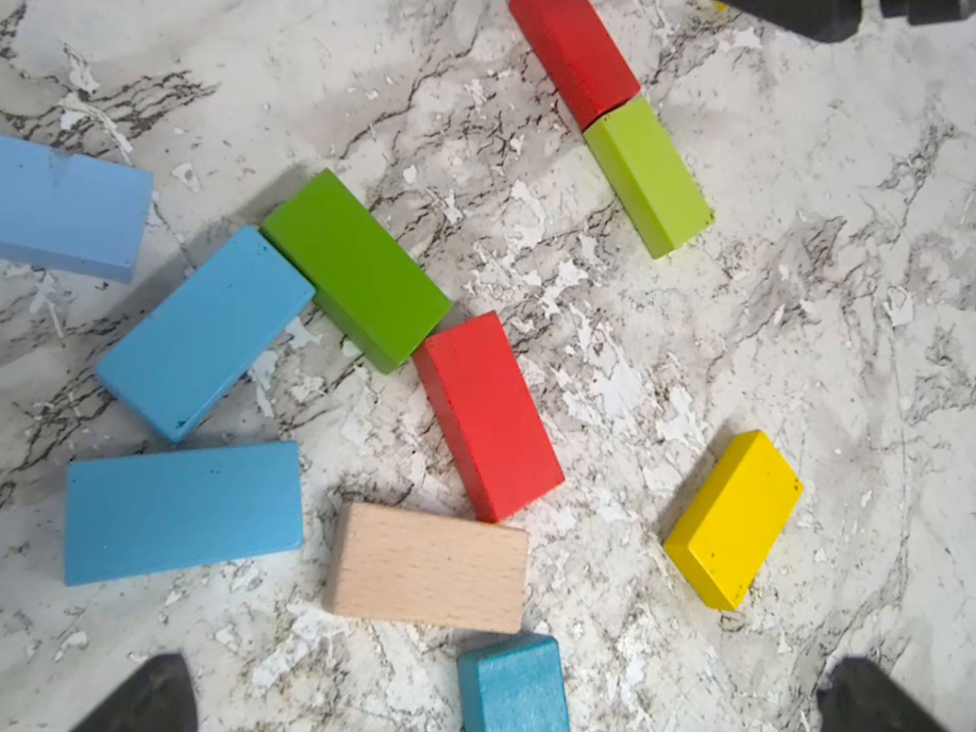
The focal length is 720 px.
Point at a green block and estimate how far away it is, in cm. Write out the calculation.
Position in the image: (376, 295)
Opposite edges: (290, 200), (420, 343)
Span in pixels = √((420 - 290)² + (343 - 200)²) = 193 px
Real span ≈ 5.9 cm
Distance from the camera = focal length · real span / span in pixels = 720 · 5.9 / 193 = 22.0 cm
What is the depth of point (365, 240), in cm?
23.3
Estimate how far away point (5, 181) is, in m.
0.19
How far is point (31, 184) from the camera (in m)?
0.19
